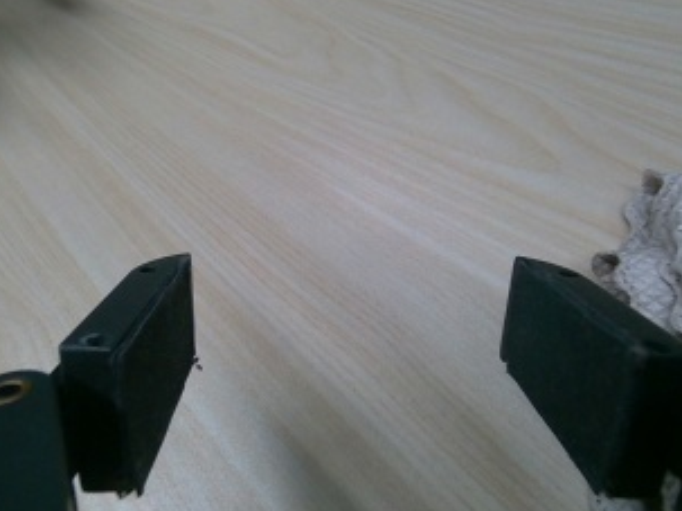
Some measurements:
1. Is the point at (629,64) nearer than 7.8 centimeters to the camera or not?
No
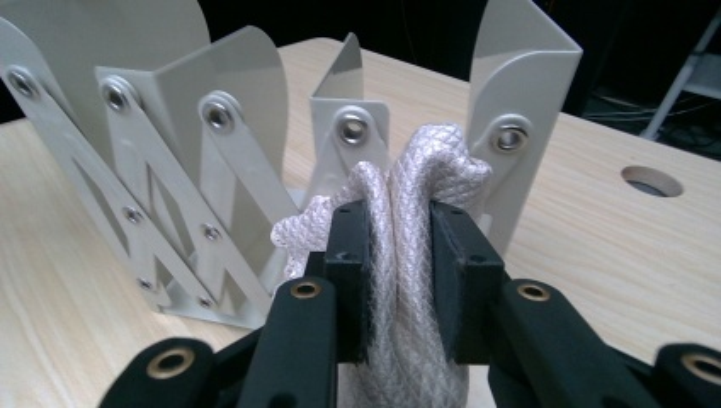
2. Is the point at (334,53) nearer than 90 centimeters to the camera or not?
Yes
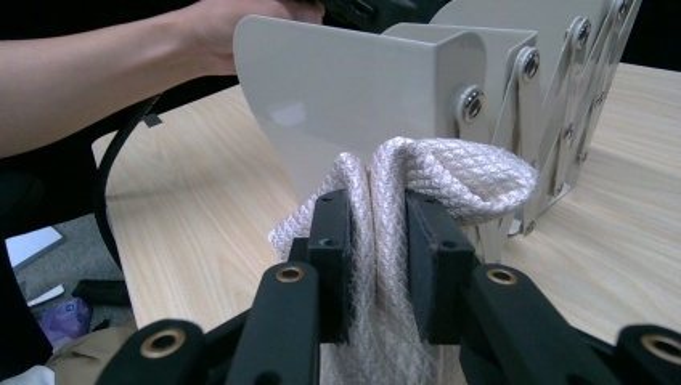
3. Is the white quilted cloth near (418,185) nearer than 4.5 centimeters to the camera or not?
No
